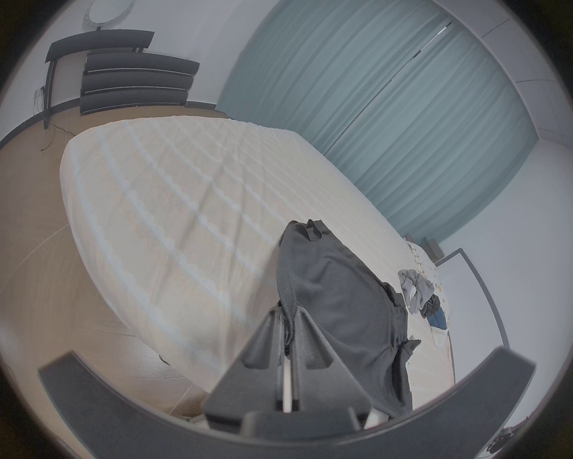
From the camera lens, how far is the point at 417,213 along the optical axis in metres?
1.36

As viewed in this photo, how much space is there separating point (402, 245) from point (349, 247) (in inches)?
37.67

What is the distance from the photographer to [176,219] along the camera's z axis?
21.7cm

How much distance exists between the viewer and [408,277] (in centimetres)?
61.6

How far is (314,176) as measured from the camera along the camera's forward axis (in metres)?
0.72

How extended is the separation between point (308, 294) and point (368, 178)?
1539 mm

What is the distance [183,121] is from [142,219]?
0.41 meters

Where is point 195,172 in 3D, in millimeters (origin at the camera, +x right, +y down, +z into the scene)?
(-195, -123, 294)

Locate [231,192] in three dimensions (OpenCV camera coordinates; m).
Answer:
(-0.119, -0.081, 0.324)

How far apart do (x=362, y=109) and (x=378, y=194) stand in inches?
33.69

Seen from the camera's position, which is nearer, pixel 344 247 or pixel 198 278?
pixel 198 278

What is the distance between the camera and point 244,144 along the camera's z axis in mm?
505

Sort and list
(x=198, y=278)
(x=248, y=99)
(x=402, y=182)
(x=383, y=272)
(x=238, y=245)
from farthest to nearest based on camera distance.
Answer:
1. (x=248, y=99)
2. (x=402, y=182)
3. (x=383, y=272)
4. (x=238, y=245)
5. (x=198, y=278)

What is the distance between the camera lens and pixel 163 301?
5.85 inches

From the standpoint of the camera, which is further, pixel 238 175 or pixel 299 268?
pixel 238 175

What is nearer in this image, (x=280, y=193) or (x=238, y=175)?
(x=238, y=175)

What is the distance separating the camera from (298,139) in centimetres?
113.7

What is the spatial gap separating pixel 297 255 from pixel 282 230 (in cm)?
7.0

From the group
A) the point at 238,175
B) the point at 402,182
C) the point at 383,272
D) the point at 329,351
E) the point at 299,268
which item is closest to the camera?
the point at 329,351

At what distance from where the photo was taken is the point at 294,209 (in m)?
0.43

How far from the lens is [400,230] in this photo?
1.55 m

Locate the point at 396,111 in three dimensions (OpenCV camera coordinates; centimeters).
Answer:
(101.0, -108.3, 100.6)

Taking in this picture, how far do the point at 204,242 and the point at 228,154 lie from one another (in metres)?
0.30
